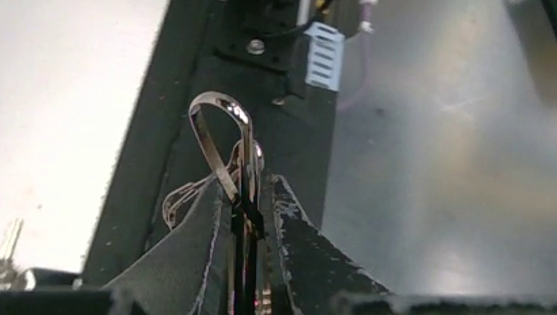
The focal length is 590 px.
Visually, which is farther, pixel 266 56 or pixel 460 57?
pixel 460 57

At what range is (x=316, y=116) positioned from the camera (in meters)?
0.513

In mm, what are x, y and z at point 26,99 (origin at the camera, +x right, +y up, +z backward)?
(-191, 44, -437)

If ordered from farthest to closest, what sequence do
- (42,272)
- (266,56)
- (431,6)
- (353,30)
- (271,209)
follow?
(431,6), (353,30), (266,56), (42,272), (271,209)

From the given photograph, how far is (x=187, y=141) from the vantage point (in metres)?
0.468

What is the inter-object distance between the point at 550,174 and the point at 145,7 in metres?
0.408

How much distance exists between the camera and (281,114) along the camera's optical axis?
501mm

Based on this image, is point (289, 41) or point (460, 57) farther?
point (460, 57)

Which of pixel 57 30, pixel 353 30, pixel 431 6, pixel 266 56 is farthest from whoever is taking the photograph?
pixel 431 6

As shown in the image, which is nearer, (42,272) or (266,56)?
(42,272)

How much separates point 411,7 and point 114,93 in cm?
31.8

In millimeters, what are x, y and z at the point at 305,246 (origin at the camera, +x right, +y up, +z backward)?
(4, -14, -96)

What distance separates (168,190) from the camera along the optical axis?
1.464 feet

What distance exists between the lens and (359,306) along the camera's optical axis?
0.112ft

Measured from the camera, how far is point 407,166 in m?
0.522

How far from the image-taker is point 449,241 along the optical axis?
0.504m

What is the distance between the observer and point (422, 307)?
0.112ft

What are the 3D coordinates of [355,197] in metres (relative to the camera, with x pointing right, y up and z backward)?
(0.064, -0.032, -0.493)

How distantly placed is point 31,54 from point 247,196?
38.7 cm

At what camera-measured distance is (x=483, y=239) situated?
51.6 centimetres

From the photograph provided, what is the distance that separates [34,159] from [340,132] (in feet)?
0.821

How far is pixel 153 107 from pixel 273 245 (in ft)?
1.279

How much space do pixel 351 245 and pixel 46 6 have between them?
0.316m
